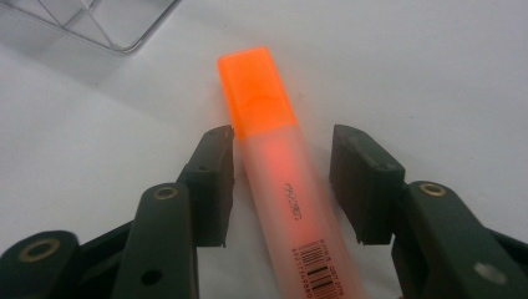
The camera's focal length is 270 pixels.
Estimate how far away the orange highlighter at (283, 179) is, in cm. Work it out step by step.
Real span ≈ 2.3 cm
Opposite edges: (251, 191), (314, 169)
Span in pixels = √((314 − 251)² + (191 − 169)²) = 67 px
Depth = focal length × real span / span in pixels = 270 × 2.3 / 67 = 9.3 cm
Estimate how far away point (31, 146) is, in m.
0.117
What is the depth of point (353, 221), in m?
0.083
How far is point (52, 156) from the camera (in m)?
0.115
